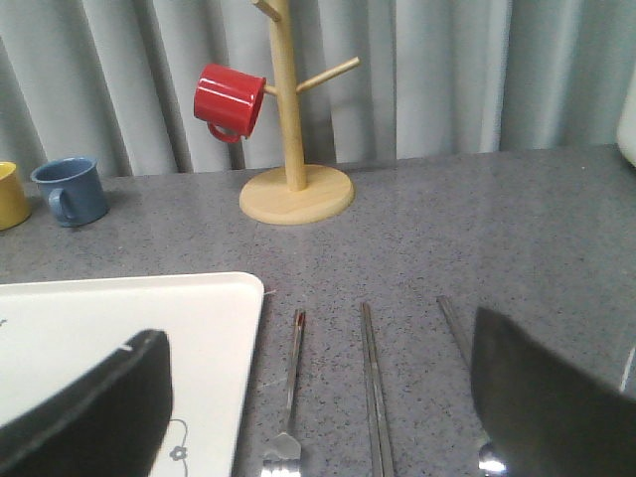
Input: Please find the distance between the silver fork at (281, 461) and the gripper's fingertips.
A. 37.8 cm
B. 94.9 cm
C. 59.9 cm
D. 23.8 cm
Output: D
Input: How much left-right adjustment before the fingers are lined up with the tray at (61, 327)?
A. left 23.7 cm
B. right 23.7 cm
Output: A
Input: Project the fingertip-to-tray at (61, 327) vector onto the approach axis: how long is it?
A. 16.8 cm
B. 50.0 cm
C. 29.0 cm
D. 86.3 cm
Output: C
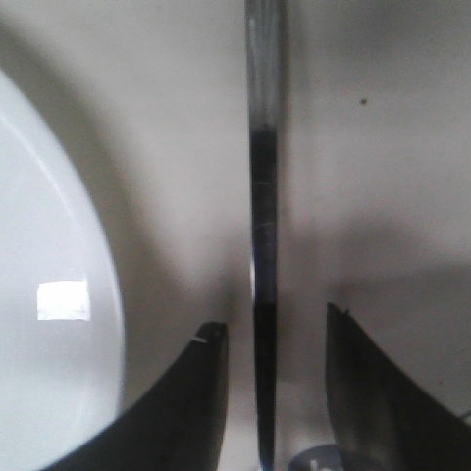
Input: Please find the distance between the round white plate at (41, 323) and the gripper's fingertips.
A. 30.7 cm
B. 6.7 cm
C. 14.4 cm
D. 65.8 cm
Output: B
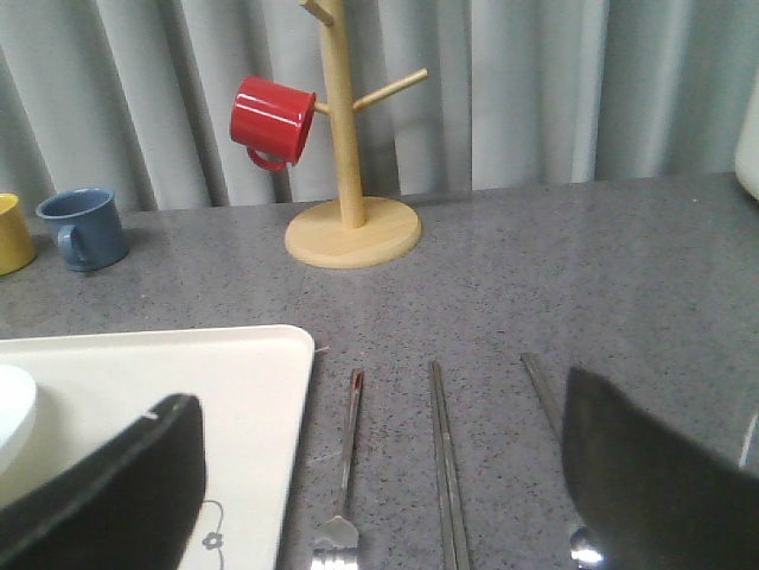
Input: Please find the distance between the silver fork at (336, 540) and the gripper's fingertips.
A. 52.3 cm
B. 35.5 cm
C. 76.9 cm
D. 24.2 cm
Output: D
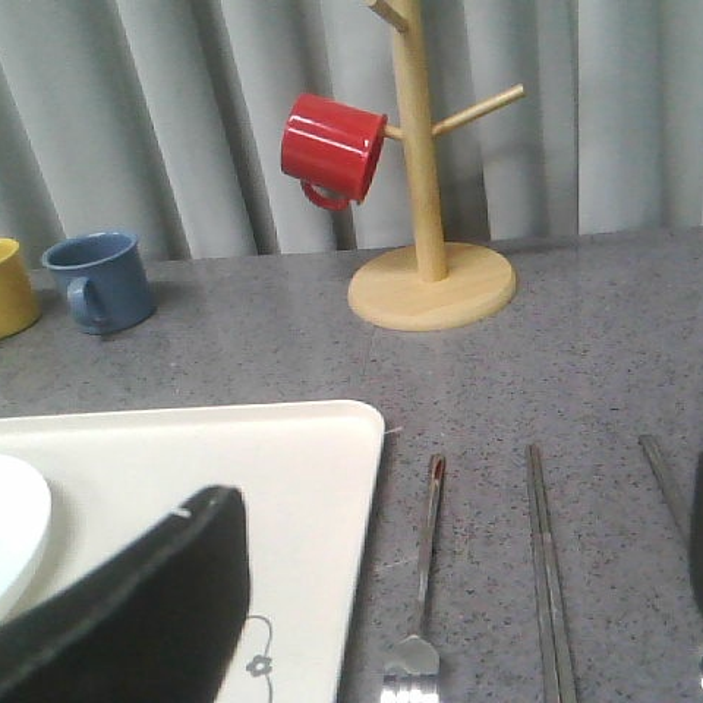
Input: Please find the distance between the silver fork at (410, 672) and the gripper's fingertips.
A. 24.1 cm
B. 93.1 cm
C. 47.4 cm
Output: A
